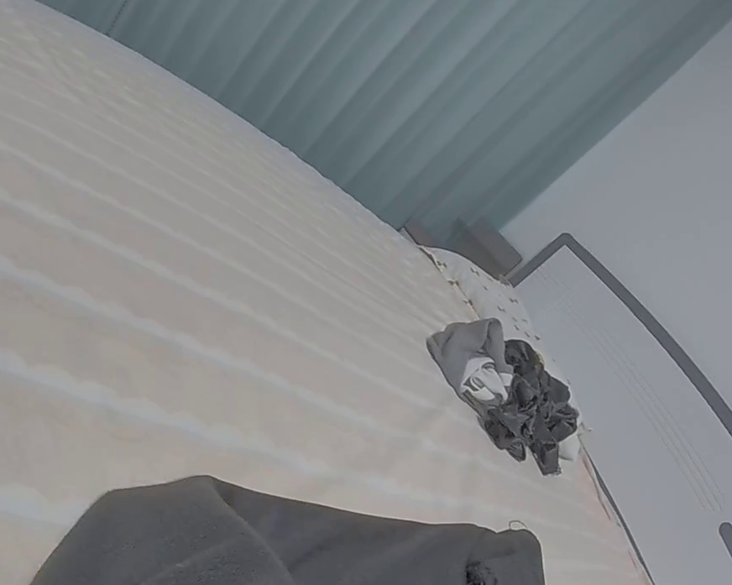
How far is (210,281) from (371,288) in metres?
0.415

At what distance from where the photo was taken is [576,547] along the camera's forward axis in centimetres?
66.5

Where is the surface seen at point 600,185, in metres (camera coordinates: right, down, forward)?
(0.968, -0.477, 1.797)

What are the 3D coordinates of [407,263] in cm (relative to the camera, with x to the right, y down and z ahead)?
(11.1, -7.8, 121.9)

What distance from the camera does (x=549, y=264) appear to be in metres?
1.746

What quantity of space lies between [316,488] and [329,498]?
1.2 cm

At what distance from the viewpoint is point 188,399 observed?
257mm

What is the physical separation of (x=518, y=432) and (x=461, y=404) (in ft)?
0.347

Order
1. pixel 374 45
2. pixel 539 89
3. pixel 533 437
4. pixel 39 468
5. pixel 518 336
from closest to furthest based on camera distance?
pixel 39 468
pixel 533 437
pixel 518 336
pixel 374 45
pixel 539 89

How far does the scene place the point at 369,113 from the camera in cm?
161.0

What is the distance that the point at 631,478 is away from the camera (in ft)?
3.708

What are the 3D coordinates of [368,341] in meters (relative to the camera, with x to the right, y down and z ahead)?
(0.003, 0.062, 0.570)

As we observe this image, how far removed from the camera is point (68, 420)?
0.590 ft

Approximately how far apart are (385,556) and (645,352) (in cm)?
136.0

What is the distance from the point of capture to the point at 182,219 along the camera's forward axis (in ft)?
1.447

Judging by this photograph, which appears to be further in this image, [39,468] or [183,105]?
[183,105]

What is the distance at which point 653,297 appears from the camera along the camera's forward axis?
140.6 centimetres

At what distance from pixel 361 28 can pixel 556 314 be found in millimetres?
1175

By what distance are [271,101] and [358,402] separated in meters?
1.344

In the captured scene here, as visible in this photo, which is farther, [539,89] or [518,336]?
[539,89]

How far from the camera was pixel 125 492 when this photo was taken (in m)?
0.172

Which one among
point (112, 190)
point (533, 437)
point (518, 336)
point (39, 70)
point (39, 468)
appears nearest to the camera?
point (39, 468)
